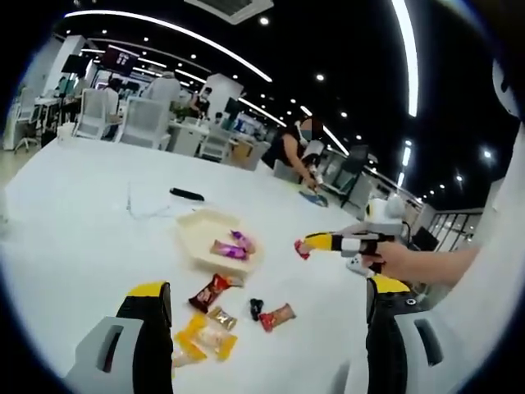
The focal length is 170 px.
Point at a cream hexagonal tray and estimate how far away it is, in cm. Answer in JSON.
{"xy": [205, 226], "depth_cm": 43.1}
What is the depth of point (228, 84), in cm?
468.1
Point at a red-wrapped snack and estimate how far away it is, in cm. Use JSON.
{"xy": [219, 283], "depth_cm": 28.1}
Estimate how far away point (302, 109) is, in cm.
501.2
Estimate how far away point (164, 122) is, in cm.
140.4
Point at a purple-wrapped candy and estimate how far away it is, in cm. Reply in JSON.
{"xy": [241, 240], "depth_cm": 42.5}
